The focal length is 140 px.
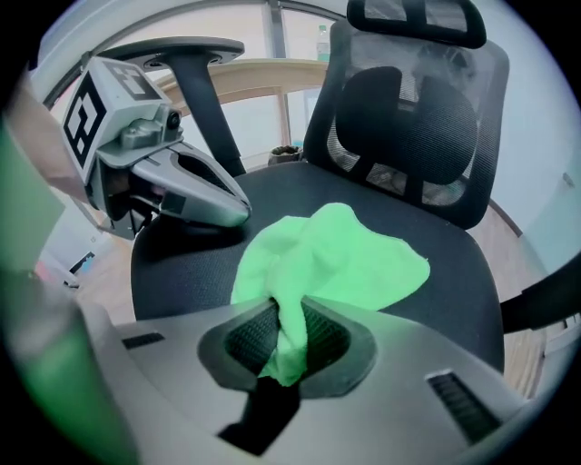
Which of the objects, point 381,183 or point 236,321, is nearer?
point 236,321

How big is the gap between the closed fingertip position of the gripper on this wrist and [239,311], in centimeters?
4.3

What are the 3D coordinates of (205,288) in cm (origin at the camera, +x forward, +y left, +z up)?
(11.0, 8.0, -5.7)

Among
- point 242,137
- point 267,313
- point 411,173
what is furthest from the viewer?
point 242,137

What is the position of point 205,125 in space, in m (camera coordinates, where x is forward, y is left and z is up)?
(0.183, 0.150, 0.180)

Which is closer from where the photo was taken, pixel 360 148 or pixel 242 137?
pixel 360 148

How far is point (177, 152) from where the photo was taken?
0.09 m

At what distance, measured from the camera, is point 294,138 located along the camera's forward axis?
1.44 metres

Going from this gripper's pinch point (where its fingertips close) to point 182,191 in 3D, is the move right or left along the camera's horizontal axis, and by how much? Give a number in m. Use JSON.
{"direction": "left", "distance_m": 0.070}

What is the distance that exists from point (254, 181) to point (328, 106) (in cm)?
26.3

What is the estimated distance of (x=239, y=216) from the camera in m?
0.12

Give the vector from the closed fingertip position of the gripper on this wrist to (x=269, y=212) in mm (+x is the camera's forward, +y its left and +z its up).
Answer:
(79, 23, 75)

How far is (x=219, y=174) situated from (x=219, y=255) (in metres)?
0.08

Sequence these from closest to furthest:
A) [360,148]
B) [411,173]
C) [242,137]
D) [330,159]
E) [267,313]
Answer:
[267,313]
[411,173]
[360,148]
[330,159]
[242,137]

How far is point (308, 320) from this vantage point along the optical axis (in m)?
0.09

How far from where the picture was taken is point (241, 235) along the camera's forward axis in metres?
0.15

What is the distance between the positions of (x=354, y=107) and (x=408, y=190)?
230mm

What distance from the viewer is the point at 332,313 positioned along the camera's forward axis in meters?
0.07

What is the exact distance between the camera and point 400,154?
0.23 metres

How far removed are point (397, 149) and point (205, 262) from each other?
1.301 ft

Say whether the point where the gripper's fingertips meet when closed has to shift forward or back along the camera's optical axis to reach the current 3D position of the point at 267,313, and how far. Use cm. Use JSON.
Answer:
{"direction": "back", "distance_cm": 2.5}

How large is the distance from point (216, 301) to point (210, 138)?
26.3 centimetres

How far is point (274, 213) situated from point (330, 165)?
10.48 inches

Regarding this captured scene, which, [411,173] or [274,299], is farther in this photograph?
[411,173]

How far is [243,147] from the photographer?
4.391 ft

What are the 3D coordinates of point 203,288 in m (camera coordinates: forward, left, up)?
(0.110, 0.082, -0.057)

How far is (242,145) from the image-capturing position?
4.338 ft
